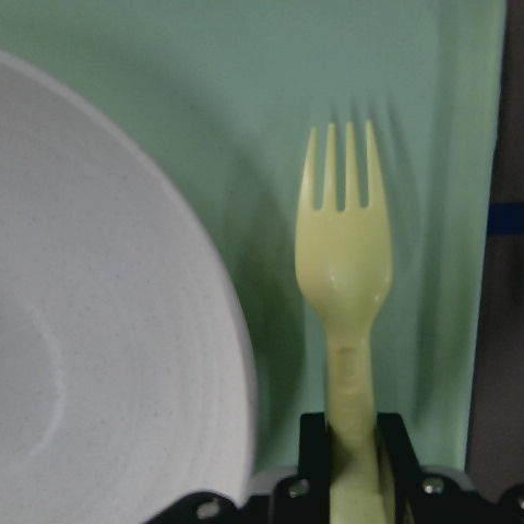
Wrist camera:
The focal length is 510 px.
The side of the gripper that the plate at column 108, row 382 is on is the left.
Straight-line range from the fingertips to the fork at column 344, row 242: six centimetres.
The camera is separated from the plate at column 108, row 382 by sixteen centimetres.
